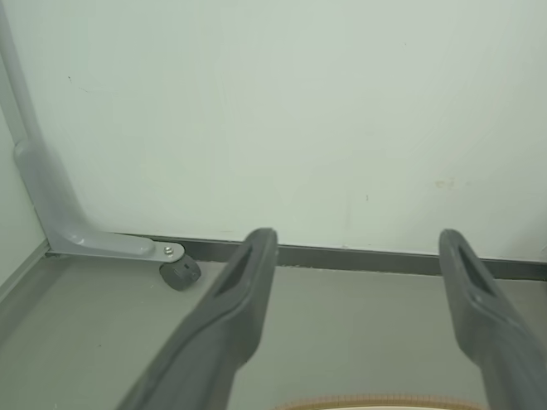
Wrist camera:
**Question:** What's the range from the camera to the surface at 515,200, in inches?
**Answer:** 25.5 in

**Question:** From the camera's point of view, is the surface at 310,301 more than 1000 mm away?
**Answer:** no

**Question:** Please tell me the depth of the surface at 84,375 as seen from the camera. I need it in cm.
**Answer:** 59.8 cm

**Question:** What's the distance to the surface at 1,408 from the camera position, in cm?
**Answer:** 56.0 cm

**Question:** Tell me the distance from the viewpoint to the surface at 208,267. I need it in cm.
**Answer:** 77.1 cm

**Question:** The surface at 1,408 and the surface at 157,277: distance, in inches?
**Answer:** 11.0 in

